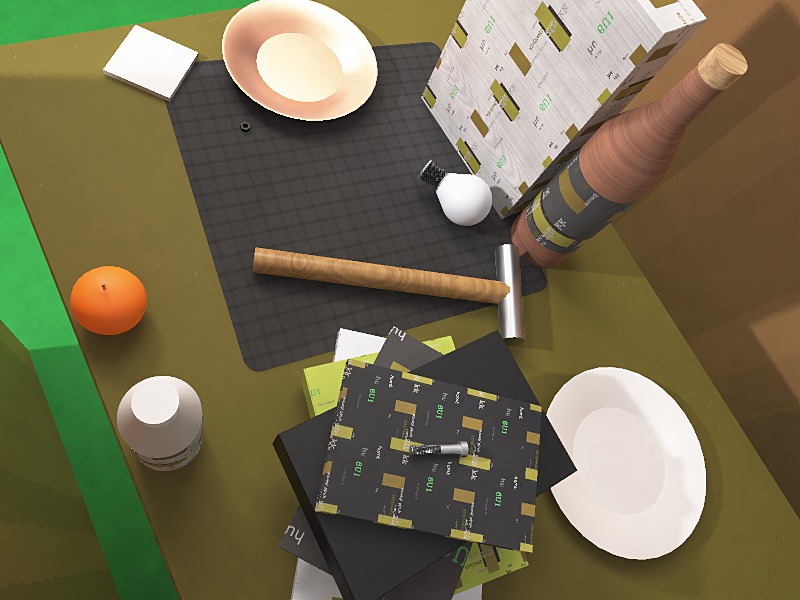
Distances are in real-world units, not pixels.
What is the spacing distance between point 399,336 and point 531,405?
138mm

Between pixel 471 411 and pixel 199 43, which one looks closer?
pixel 471 411

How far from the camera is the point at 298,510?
49.3 cm

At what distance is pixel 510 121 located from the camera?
2.109 ft

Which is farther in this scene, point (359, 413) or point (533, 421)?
point (533, 421)

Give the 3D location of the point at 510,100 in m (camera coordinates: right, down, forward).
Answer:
(0.115, -0.207, 0.630)

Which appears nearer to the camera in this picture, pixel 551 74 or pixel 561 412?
pixel 551 74

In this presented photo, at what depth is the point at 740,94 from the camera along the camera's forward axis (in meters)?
0.837

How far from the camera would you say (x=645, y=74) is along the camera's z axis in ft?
1.730

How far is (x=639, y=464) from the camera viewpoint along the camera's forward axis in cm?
65.0

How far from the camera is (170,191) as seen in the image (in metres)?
0.620

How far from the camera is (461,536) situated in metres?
0.461

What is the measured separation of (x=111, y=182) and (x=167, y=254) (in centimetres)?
9.5

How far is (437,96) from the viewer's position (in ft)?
2.394

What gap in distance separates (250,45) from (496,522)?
0.579 m

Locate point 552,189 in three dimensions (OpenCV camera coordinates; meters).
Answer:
(0.159, -0.115, 0.632)

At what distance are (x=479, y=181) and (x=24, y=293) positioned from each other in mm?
1175
